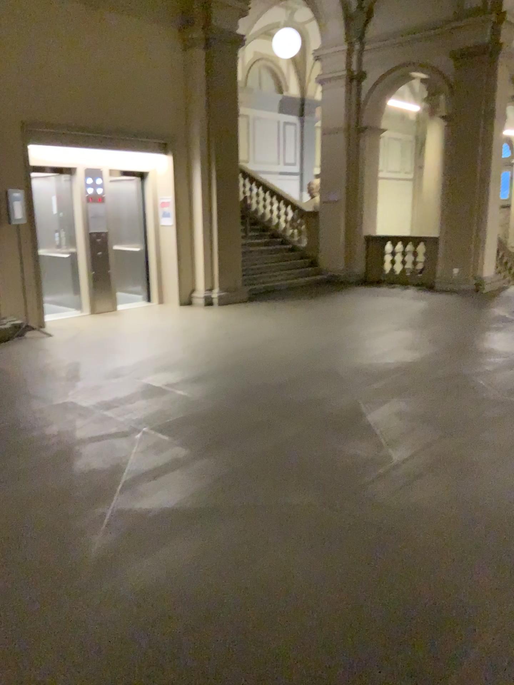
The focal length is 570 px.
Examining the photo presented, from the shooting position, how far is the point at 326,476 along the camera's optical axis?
134 inches

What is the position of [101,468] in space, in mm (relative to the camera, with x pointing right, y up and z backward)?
(-947, -819, -3510)

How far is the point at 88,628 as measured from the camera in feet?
7.07

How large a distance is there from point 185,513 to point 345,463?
3.62 feet

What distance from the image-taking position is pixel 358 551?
8.68 ft

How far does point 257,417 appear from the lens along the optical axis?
14.3 ft

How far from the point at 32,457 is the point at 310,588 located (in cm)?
212

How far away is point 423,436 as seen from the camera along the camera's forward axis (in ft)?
13.0

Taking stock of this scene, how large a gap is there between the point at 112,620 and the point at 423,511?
1635 millimetres

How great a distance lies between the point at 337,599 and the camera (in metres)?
2.32

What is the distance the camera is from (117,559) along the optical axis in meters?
2.59

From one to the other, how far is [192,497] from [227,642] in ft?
3.69

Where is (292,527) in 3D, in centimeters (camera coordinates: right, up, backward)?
(18, -96, -286)

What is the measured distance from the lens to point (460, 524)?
285 cm

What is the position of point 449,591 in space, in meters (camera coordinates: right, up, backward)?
(0.80, -1.05, -2.35)

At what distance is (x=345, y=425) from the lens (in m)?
4.17
